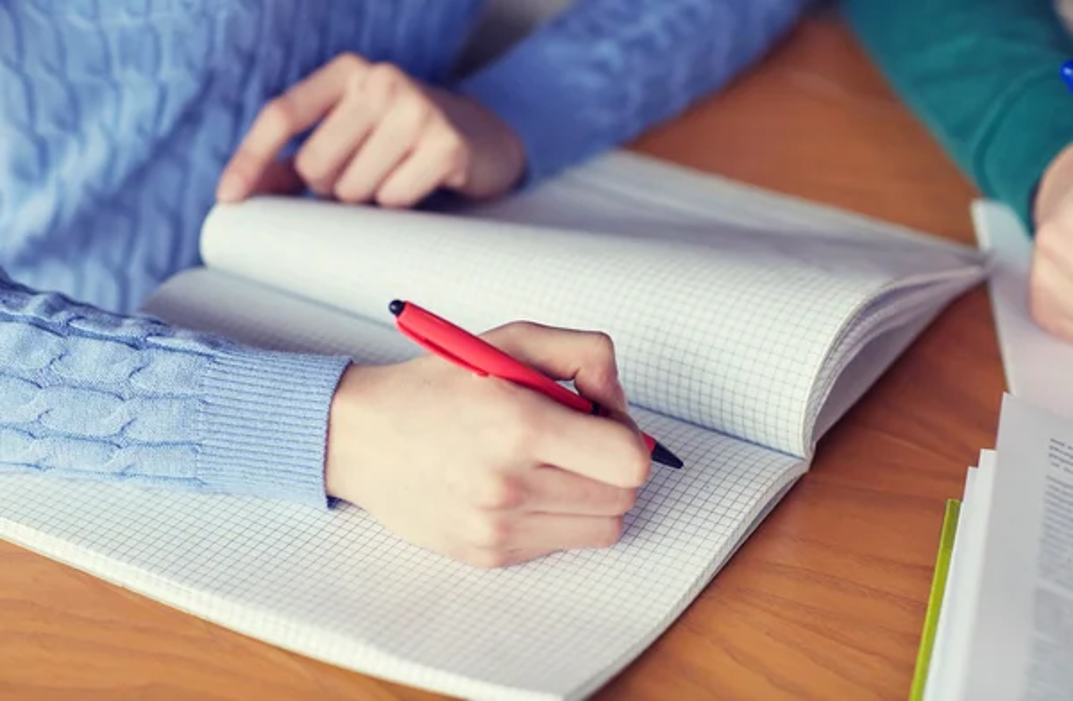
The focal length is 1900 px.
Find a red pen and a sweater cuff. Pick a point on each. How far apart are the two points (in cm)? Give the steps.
Red pen: at (498, 365), depth ≈ 68.4 cm
Sweater cuff: at (267, 424), depth ≈ 71.8 cm
Offset across the image ≈ 9.1 cm
Depth offset = 71.8 - 68.4 = 3.4 cm
Distance = √(offset across the image² + depth offset²) = √(9.1² + 3.4²) = 9.7 cm
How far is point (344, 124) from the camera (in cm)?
90.7
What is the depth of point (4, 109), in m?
0.843
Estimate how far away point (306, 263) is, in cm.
84.6
